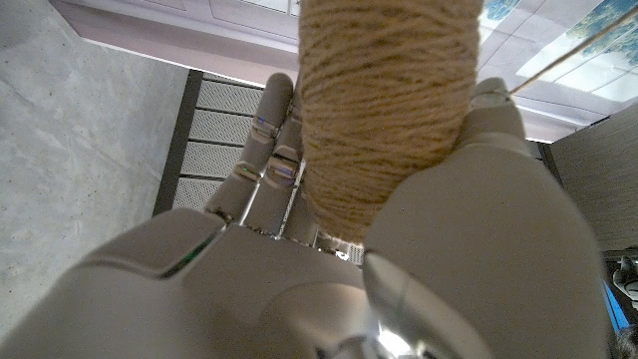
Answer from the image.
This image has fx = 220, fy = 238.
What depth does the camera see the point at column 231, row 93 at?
1.371 m
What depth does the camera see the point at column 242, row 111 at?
1.348 m
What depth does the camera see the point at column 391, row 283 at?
0.048 m
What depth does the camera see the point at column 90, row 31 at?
0.546 m
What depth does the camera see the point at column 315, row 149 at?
0.081 m
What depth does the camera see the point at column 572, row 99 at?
0.667 m
